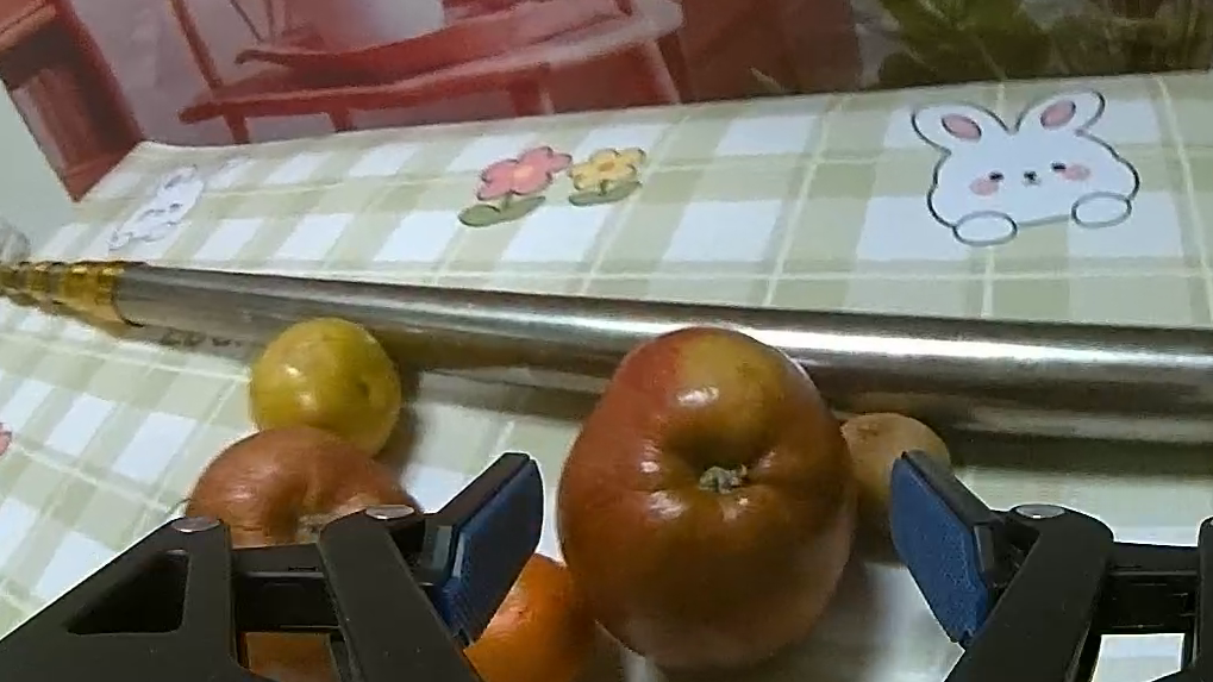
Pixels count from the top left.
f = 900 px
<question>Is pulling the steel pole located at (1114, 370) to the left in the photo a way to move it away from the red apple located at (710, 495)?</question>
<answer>no</answer>
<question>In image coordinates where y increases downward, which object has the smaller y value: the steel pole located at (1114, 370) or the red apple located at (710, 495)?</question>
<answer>the steel pole</answer>
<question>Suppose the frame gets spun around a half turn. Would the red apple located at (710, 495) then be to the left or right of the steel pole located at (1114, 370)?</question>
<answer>right</answer>
